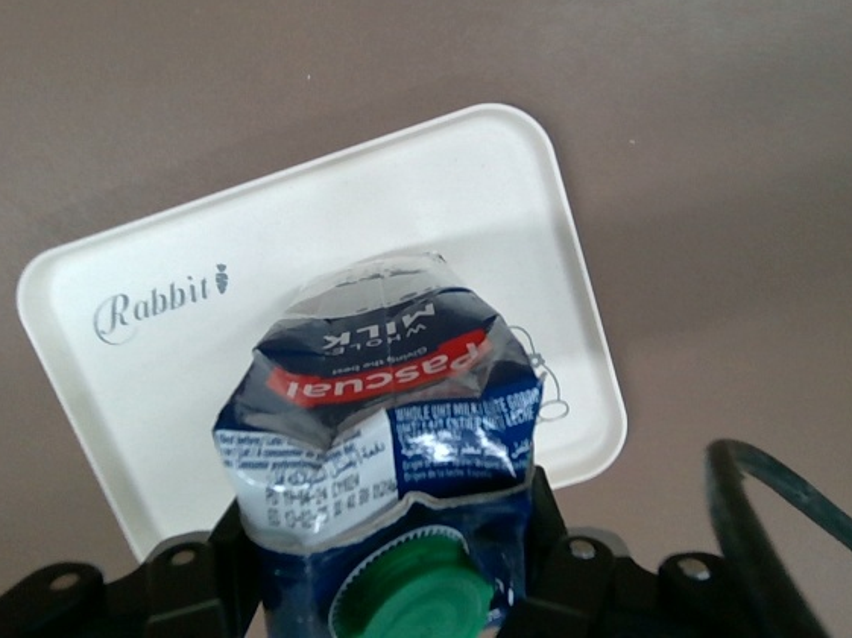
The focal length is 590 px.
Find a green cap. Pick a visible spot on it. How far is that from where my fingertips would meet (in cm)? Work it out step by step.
Where the fingertips would meet: pixel (397, 489), depth ≈ 16.4 cm
Green cap: pixel (419, 600), depth ≈ 10.7 cm
Forward = object depth - fingertip depth = 10.7 - 16.4 = -5.7 cm
Right of the fingertips ≈ 0.8 cm
Down from the fingertips ≈ 0.0 cm
Straight-line distance = √(forward² + right² + down²) = √((-5.7)² + 0.8² + 0.0²) = 5.8 cm
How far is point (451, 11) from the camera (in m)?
0.298
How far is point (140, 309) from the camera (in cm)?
32.5
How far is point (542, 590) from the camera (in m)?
0.096
